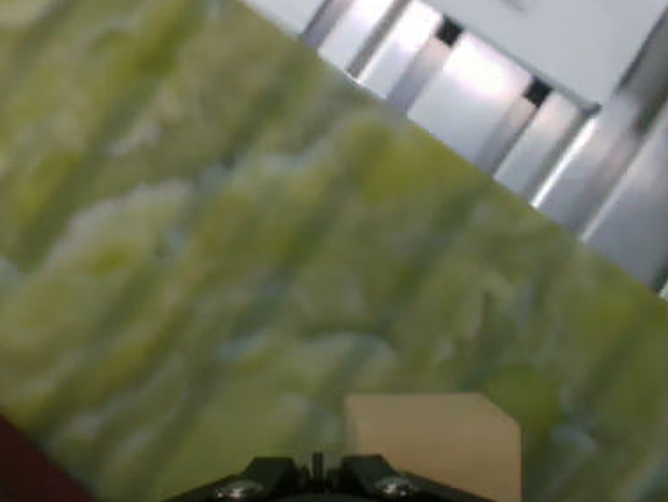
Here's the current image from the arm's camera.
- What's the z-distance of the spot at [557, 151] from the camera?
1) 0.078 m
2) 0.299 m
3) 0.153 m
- 2)
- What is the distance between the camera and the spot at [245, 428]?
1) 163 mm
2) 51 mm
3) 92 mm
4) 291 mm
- 4)
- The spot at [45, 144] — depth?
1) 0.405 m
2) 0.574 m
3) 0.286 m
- 3)
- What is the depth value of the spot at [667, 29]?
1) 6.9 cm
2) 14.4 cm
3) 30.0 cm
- 3)
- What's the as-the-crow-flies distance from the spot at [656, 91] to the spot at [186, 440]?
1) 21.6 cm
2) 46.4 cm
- 1)
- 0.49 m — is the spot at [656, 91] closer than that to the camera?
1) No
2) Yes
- 2)
